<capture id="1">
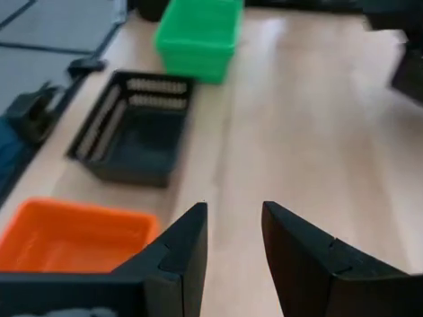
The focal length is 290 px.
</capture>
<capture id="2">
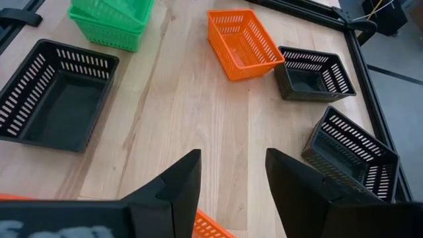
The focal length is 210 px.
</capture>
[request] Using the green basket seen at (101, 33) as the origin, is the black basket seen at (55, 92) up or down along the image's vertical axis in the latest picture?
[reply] down
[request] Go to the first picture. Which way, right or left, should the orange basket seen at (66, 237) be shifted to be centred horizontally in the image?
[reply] right
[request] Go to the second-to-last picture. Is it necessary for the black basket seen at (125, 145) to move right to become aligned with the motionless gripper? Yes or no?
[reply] yes
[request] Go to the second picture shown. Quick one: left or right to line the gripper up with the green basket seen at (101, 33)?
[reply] left
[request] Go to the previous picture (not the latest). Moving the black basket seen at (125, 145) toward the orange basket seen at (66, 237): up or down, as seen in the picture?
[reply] down
